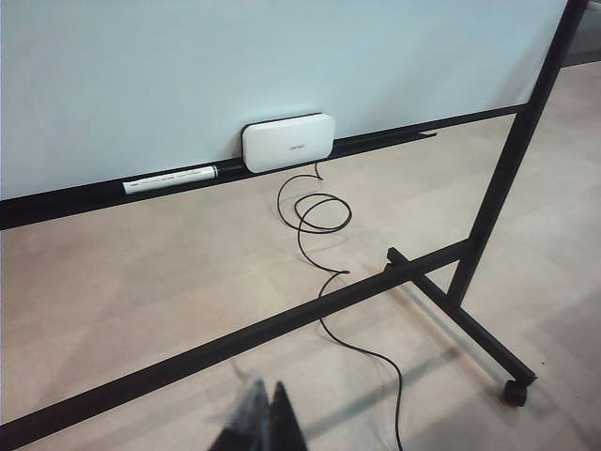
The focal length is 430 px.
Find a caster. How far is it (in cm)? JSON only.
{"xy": [514, 392], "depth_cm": 104.7}
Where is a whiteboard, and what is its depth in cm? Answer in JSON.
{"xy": [122, 88], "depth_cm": 43.4}
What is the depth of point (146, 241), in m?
1.46
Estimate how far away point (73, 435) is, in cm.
92.9
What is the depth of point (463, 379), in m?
1.11
